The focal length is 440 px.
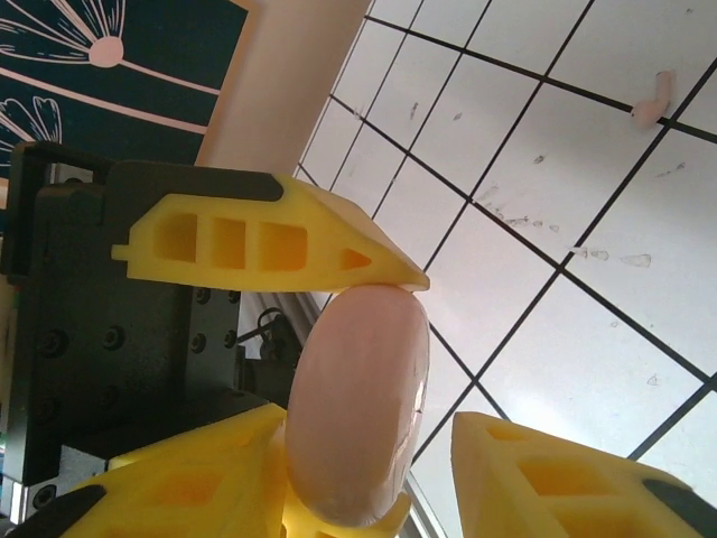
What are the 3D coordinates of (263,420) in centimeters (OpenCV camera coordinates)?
(-1.8, 2.8, 8.5)

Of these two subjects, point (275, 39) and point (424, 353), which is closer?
point (424, 353)

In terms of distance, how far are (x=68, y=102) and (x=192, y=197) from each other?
567 millimetres

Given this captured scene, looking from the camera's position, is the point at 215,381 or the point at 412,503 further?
the point at 412,503

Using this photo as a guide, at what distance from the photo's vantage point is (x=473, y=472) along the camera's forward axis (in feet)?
0.250

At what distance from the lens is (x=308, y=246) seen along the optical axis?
3.67 inches

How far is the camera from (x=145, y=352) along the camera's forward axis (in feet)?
0.412

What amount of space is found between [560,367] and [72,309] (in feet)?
0.855

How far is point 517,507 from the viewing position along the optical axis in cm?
5.7

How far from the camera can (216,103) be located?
597mm

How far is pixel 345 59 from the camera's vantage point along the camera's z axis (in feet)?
1.826

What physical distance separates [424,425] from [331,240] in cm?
29.5

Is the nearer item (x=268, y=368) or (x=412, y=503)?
(x=412, y=503)

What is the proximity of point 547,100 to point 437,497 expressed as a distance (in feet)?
0.987

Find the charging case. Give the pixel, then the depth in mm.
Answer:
(359, 392), 75 mm

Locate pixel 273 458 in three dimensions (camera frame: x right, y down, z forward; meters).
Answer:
(-0.016, 0.034, 0.081)

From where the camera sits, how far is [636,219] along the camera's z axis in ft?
0.825

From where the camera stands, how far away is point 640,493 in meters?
0.058
